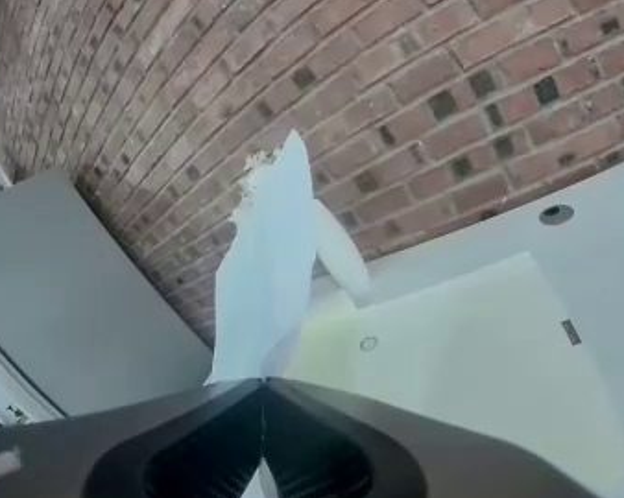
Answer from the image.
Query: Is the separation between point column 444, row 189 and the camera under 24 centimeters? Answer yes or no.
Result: no
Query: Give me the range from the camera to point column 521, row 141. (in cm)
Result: about 44 centimeters
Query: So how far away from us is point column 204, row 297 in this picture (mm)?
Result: about 943 millimeters
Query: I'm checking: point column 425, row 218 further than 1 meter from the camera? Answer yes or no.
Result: no
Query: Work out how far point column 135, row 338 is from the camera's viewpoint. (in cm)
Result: about 77 centimeters
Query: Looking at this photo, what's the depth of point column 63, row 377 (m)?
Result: about 0.55 meters
